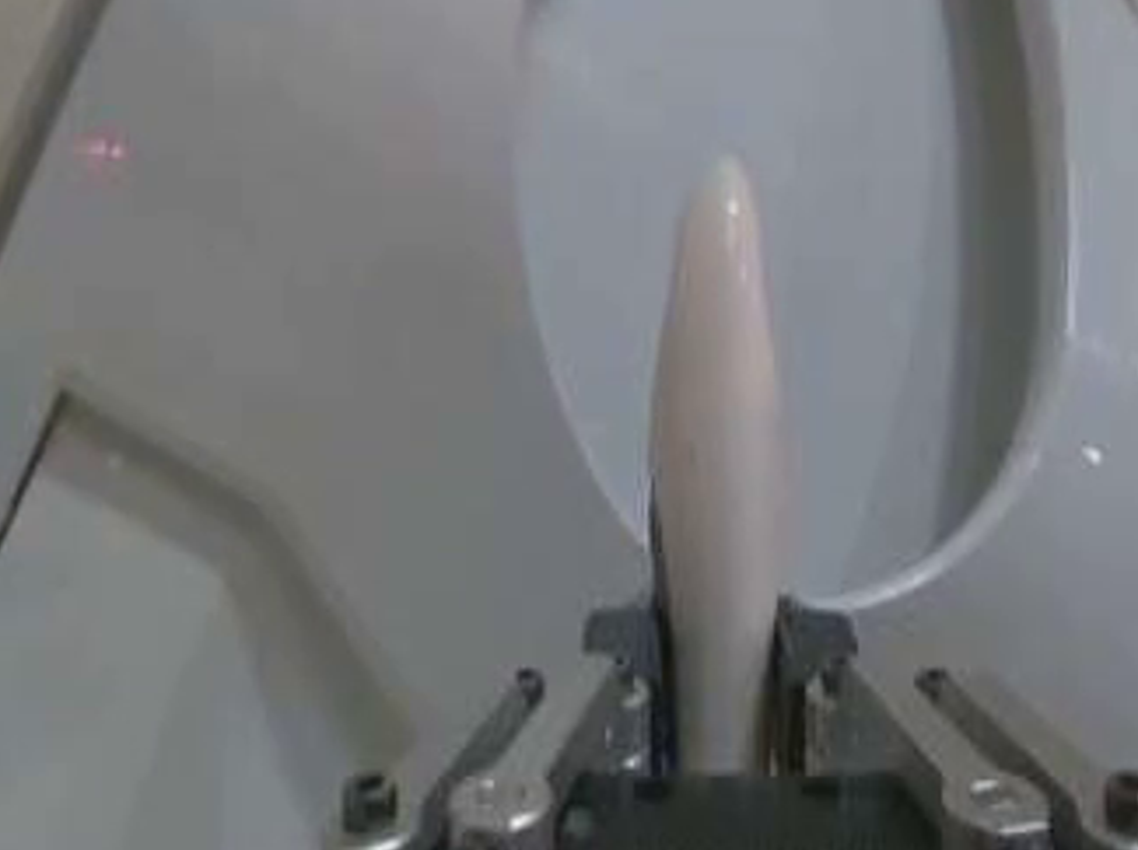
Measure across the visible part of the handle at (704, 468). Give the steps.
Physical size ≈ 2.3 cm
Edges: (653, 468), (786, 468)
Size in the image = 786 − 653 = 133 px
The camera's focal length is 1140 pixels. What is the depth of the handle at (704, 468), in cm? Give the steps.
Depth = focal length × physical size ÷ size in the image = 1140 × 2.3 ÷ 133 = 19.7 cm
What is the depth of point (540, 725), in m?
0.147
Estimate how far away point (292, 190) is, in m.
0.293
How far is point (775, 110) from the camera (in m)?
0.436
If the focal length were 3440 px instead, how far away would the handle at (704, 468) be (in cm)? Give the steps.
Depth = focal length × physical size ÷ size in the image = 3440 × 2.3 ÷ 133 = 59.5 cm
